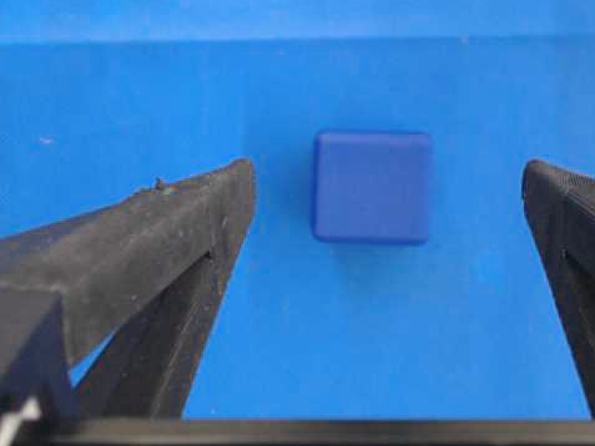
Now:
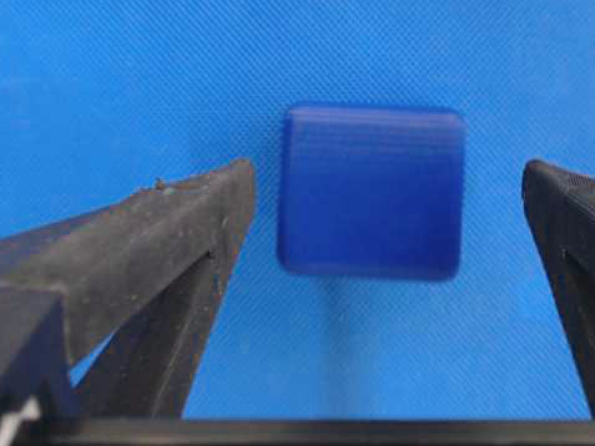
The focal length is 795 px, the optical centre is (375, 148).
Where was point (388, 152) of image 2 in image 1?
[383, 161]
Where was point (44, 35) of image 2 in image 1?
[143, 88]
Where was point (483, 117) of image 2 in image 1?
[448, 140]
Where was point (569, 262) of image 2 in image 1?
on the gripper
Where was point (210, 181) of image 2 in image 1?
on the gripper
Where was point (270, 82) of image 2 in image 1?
[300, 118]
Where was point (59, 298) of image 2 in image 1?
on the gripper
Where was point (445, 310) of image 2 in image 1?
[425, 276]
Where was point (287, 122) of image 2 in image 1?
[316, 142]
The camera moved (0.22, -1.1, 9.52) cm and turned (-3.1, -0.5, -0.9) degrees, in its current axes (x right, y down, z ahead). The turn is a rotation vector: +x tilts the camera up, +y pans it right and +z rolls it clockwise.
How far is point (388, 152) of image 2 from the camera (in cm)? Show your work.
Match in image 1: (383, 161)
Lens distortion: small
With the camera's turn undone = (383, 161) rotated by (3.1, 0.5, 0.9) degrees = (390, 118)
Parallax in y = 118 − 152 = -34 px
Pixels from centre = 118 − 148 = -30 px
Depth = (focal length × move down − pixels from centre × move ahead) ÷ parallax = (795 × (-1.1) − (-30) × 9.52) ÷ (-34) = (-874.5 − (-285.6)) ÷ (-34) = -588.9 ÷ (-34) = 17.3 cm
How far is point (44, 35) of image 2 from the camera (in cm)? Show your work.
Match in image 1: (143, 88)
Lens distortion: small
With the camera's turn undone = (143, 88) rotated by (3.1, 0.5, 0.9) degrees = (151, 41)
Parallax in x = 151 − 44 = 107 px
Pixels from centre = 151 − 375 = -224 px
Depth = (focal length × move right − pixels from centre × move ahead) ÷ parallax = (795 × 0.22 − (-224) × 9.52) ÷ 107 = (174.9 − (-2132.48)) ÷ 107 = 2307.38 ÷ 107 = 21.6 cm
